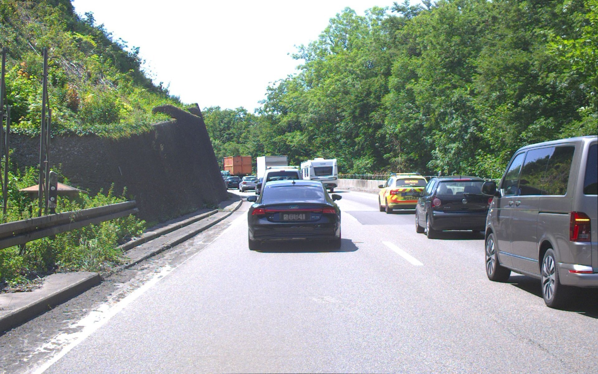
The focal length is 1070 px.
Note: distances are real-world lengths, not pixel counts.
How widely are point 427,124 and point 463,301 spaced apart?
59.1 meters

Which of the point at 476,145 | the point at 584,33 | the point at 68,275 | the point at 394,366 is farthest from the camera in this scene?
the point at 476,145

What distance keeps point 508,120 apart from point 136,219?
130 ft

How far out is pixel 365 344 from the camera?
32.1 ft

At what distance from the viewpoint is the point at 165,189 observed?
31638mm

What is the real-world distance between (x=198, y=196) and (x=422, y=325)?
29536 mm

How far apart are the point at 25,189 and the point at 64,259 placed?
7035mm

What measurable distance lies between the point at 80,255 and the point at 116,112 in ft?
51.4

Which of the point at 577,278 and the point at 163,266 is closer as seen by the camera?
the point at 577,278

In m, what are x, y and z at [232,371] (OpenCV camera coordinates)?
(-0.51, 1.48, 8.44)

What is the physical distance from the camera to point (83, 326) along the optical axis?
10.9 meters

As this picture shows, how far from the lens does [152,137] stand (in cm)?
3266

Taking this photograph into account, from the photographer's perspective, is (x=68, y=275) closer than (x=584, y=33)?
Yes

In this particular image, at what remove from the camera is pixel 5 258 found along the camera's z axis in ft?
43.1

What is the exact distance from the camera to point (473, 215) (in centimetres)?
2383

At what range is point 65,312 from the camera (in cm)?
1192

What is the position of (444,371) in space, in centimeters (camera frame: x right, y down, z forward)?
(117, 148, 846)

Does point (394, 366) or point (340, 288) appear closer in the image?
point (394, 366)

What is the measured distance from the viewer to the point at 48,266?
14510 millimetres

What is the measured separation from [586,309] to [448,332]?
1612 millimetres

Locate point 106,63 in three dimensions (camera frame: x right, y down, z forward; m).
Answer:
(-9.37, -5.86, 52.48)

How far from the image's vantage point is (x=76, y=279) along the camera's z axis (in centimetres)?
1442

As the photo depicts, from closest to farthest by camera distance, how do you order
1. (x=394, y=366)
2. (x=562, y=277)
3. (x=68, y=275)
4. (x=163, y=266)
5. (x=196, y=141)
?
(x=394, y=366) < (x=562, y=277) < (x=68, y=275) < (x=163, y=266) < (x=196, y=141)
